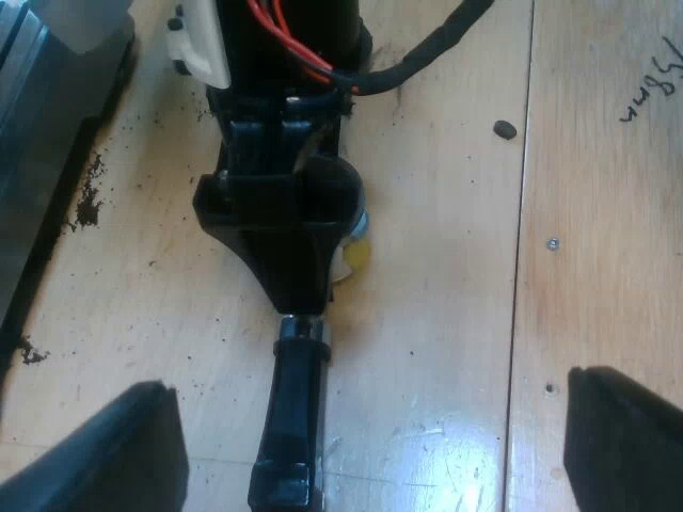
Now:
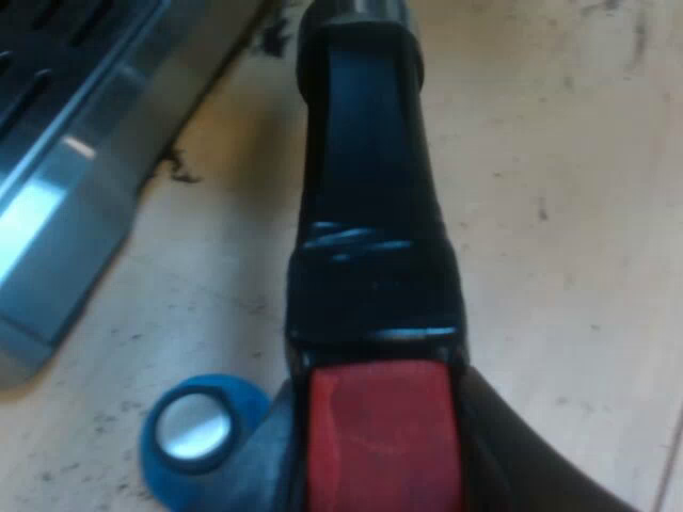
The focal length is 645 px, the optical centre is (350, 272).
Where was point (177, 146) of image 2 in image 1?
[24, 333]
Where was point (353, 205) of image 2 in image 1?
moved
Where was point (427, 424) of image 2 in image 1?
moved
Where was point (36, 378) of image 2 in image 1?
out of view
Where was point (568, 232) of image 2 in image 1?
[373, 281]
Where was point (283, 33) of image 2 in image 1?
[94, 203]
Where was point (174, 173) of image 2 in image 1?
[25, 358]
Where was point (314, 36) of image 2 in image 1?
moved
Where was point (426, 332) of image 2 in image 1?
moved
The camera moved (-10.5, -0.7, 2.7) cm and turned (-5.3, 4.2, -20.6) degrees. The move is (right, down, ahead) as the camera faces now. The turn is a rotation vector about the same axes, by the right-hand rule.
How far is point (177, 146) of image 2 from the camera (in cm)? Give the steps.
Same point in image 1: (24, 333)
Lens distortion: small
Without the rotation = (24, 333) rotated by (5.3, -4.2, 20.6) degrees = (-28, 143)
Parallax in x = -28 - 177 = -205 px
Pixels from centre = -28 - 350 = -378 px
Depth = (focal length * move right - pixels from centre * move ahead) / parallax = (645 * (-10.5) - (-378) * 2.7) / (-205) = (-6772.5 - (-1020.6)) / (-205) = -5751.9 / (-205) = 28.1 cm
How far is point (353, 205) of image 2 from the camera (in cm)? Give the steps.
Same point in image 1: it moved, so can't triangulate
Depth ≈ 10.7 cm
